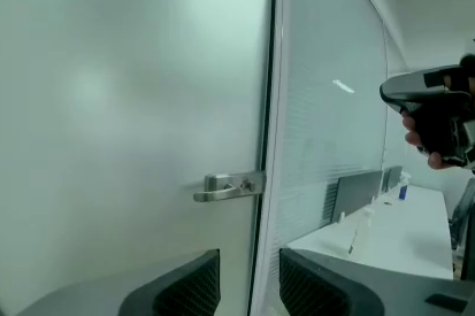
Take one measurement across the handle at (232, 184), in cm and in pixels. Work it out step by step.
Actual span ≈ 18.3 cm
Opposite edges: (201, 189), (263, 181)
Span in pixels = √((263 - 201)² + (189 - 181)²) = 63 px
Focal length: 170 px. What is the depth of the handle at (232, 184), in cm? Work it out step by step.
Depth = focal length × actual span / span in pixels = 170 × 18.3 / 63 = 49.4 cm
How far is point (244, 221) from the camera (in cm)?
53.7
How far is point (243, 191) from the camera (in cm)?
48.9
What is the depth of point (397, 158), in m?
1.56
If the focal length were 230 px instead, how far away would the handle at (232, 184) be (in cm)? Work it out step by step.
Depth = focal length × actual span / span in pixels = 230 × 18.3 / 63 = 66.8 cm
